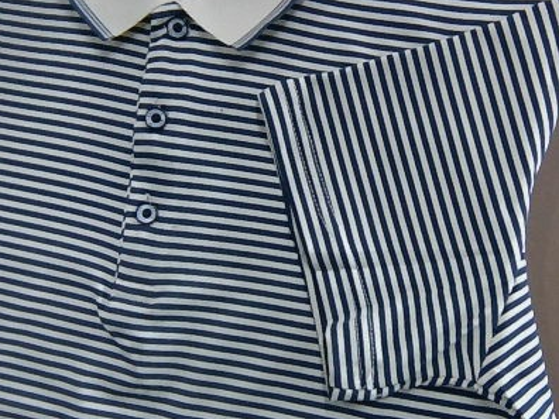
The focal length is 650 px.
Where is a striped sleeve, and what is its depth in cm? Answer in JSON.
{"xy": [410, 151], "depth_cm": 32.9}
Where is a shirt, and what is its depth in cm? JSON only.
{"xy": [215, 148], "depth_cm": 33.9}
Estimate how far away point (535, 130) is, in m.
0.32
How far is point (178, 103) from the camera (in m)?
0.34
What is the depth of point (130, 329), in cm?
33.5
